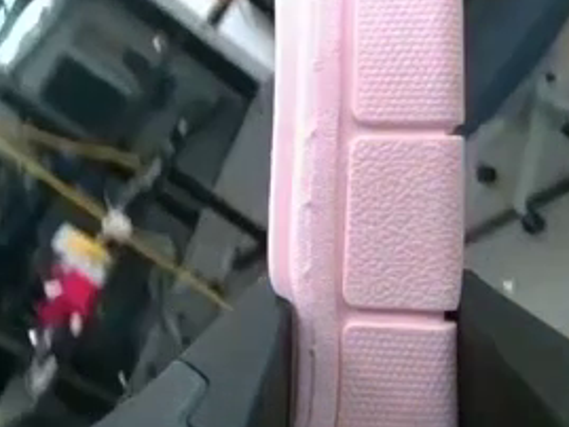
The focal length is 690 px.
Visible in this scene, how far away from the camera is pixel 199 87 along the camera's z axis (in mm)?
4478

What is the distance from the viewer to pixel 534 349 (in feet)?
0.254

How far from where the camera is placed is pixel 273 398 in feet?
0.251

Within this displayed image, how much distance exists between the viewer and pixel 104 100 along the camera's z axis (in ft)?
13.770

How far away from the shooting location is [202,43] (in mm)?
4541

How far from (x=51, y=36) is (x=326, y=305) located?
4.444 m

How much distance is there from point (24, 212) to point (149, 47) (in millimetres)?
1312

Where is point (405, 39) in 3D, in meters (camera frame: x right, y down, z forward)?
(0.016, -0.024, 0.092)

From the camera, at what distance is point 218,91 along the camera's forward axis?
4.535 metres

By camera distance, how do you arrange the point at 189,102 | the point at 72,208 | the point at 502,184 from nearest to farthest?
the point at 502,184 → the point at 72,208 → the point at 189,102

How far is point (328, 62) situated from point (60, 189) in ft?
13.445

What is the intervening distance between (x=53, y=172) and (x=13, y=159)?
229 millimetres

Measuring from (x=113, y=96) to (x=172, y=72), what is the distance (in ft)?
1.398

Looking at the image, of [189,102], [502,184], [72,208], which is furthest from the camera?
[189,102]

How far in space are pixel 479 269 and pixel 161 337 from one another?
8.930 feet

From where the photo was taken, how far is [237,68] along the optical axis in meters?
4.619

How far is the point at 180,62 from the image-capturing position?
448.1cm

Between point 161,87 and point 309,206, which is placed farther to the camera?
point 161,87

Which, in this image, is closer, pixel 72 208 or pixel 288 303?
pixel 288 303

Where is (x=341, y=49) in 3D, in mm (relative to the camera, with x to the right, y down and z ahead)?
(8, -23, 93)

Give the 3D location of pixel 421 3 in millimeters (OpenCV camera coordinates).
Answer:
(19, -29, 92)

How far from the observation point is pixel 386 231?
3.57 inches

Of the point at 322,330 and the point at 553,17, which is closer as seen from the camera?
the point at 322,330
